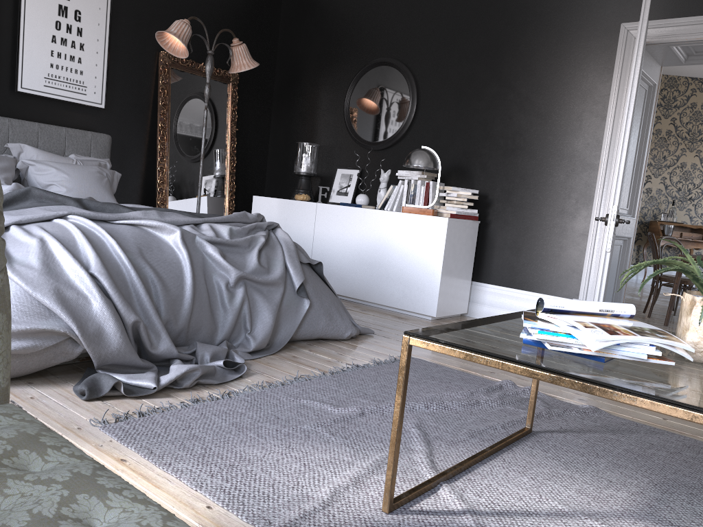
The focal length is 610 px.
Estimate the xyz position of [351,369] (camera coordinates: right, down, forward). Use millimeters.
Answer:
(2, 523, 3390)

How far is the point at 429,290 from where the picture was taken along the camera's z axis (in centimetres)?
516

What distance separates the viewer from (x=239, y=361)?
3223 millimetres

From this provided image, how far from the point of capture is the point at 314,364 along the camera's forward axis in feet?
11.2

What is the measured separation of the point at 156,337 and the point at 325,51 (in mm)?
4711

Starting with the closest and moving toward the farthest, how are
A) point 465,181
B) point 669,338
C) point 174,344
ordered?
point 669,338 → point 174,344 → point 465,181

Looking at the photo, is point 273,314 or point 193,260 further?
point 273,314

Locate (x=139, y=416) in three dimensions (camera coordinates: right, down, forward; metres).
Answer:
(-0.83, 0.55, 2.37)

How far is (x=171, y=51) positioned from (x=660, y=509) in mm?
5145

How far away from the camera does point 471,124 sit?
559cm

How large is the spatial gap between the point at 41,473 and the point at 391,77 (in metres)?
5.70

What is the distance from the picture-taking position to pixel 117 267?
9.68 feet

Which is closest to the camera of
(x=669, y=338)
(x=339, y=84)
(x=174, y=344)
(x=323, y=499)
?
(x=669, y=338)

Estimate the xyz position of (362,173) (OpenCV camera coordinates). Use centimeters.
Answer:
(11, -108, 640)

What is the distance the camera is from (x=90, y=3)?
5334 millimetres

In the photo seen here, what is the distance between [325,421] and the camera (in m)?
2.51

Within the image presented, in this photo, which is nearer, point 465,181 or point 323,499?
point 323,499

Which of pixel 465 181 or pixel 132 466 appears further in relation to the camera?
pixel 465 181

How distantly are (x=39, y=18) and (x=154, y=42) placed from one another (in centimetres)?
112

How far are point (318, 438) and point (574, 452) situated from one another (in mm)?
1056

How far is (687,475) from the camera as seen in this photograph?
2.38m

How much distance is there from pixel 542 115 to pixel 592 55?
593 millimetres

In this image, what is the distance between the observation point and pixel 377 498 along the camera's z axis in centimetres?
192
